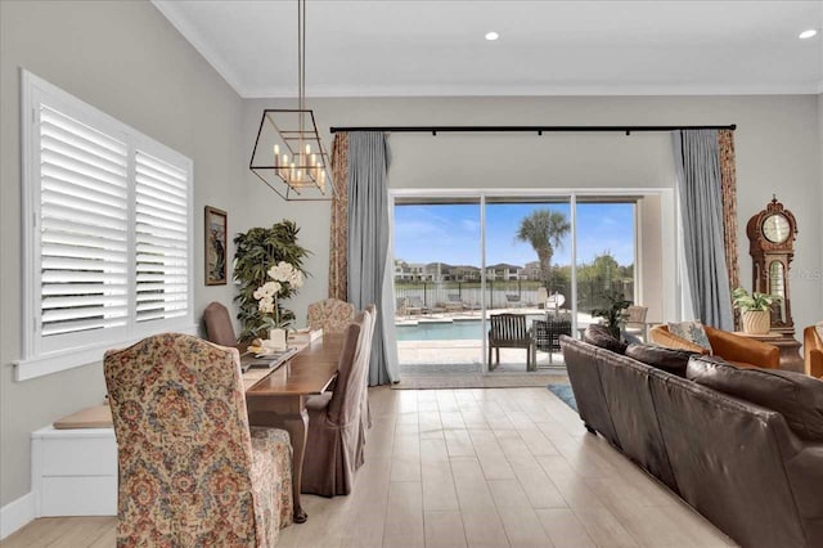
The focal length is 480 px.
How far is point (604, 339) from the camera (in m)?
3.514
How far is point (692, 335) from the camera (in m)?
4.262
